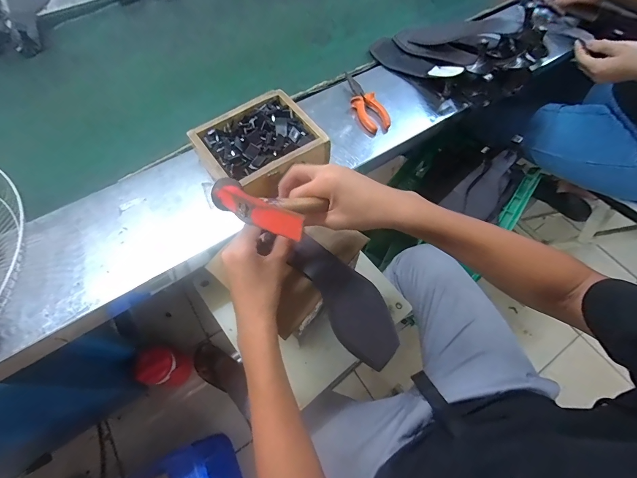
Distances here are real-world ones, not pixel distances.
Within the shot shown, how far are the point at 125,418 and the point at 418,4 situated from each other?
1.555 metres

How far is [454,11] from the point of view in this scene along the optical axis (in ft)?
2.778

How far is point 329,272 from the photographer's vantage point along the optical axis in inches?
16.49

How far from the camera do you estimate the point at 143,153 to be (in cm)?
58.6

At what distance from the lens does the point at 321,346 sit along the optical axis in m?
0.528

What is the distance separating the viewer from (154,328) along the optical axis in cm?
114.6

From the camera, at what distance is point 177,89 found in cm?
66.6

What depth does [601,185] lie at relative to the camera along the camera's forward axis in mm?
740

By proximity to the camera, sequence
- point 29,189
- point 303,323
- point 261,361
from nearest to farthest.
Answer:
1. point 261,361
2. point 303,323
3. point 29,189

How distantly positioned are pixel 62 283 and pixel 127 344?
1.795 feet

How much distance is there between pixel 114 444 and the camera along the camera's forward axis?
1.022m

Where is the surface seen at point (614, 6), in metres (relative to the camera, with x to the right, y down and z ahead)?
(0.670, -0.526, 0.707)

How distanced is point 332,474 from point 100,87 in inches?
33.84

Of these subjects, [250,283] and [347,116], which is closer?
[250,283]

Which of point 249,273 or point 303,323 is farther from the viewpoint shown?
point 303,323

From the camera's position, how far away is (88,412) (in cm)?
95.5

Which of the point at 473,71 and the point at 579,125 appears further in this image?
the point at 579,125

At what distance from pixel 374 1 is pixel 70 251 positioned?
0.874 m

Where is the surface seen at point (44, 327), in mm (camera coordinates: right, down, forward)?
(-364, 117, 416)

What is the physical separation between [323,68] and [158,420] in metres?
1.254

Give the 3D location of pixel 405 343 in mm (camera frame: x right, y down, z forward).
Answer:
(316, 376, 1131)

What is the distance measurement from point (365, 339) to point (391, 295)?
0.165 metres

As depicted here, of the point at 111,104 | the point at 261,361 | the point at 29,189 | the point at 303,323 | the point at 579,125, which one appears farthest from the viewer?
the point at 579,125
